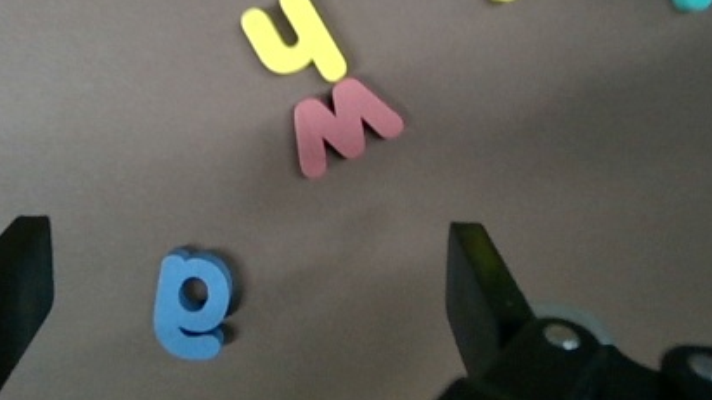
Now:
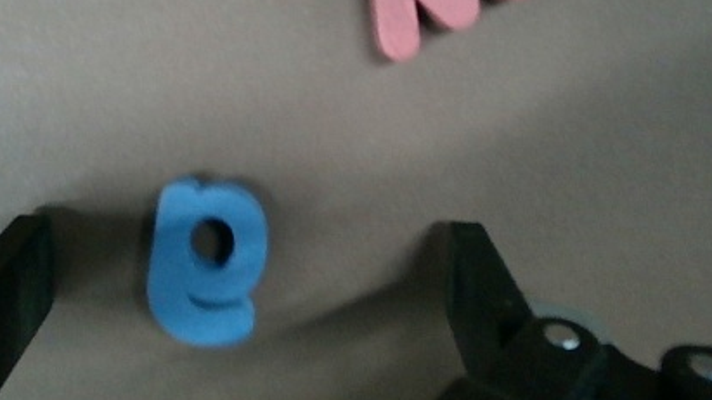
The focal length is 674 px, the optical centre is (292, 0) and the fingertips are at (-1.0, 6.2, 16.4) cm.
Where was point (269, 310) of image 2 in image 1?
[232, 338]
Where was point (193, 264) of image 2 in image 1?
[182, 307]
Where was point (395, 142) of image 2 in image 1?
[314, 230]
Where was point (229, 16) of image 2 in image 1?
[205, 145]
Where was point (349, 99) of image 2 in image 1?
[284, 201]
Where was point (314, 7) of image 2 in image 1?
[260, 140]
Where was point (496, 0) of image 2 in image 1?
[376, 139]
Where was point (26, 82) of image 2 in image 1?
[80, 185]
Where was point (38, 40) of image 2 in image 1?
[86, 158]
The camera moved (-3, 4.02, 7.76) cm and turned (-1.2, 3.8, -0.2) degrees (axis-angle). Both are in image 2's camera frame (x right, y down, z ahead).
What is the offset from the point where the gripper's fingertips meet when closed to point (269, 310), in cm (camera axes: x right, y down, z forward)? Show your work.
Same point in image 1: (232, 338)
Lens distortion: small
Without the rotation = (232, 338) rotated by (1.2, -3.8, 0.2) degrees = (186, 323)
Parallax in x = 186 − 269 = -83 px
Pixels from centre = 186 − 292 = -106 px
Depth = (focal length × move right − pixels from centre × move ahead) ÷ parallax = (674 × (-3) − (-106) × 7.76) ÷ (-83) = (-2022 − (-822.56)) ÷ (-83) = -1199.44 ÷ (-83) = 14.5 cm
Right of the camera = (x − centre x) × depth ÷ focal length = (269 − 292) × 14.5 ÷ 674 = -0.5 cm
Down from the camera = (y − centre y) × depth ÷ focal length = (310 − 0) × 14.5 ÷ 674 = 6.7 cm
From the fingertips = (right, down, depth) − fingertips = (-0.5, 6.7, 14.5) − (-1.0, 6.2, 16.4) = (0.5, 0.5, -1.9) cm
Is that point where the fingertips would close? yes
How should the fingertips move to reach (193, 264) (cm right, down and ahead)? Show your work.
Same point in image 1: (182, 307)
Lens distortion: small
Without the rotation = (182, 307) rotated by (1.2, -3.8, 0.2) degrees = (136, 294)
Parallax in x = 136 − 193 = -57 px
Pixels from centre = 136 − 292 = -156 px
Depth = (focal length × move right − pixels from centre × move ahead) ÷ parallax = (674 × (-3) − (-156) × 7.76) ÷ (-57) = (-2022 − (-1210.56)) ÷ (-57) = -811.44 ÷ (-57) = 14.2 cm
Right of the camera = (x − centre x) × depth ÷ focal length = (193 − 292) × 14.2 ÷ 674 = -2.1 cm
Down from the camera = (y − centre y) × depth ÷ focal length = (264 − 0) × 14.2 ÷ 674 = 5.6 cm
From the fingertips = (right, down, depth) − fingertips = (-2.1, 5.6, 14.2) − (-1.0, 6.2, 16.4) = (-1.1, -0.6, -2.2) cm
Is that point where the fingertips would close? yes
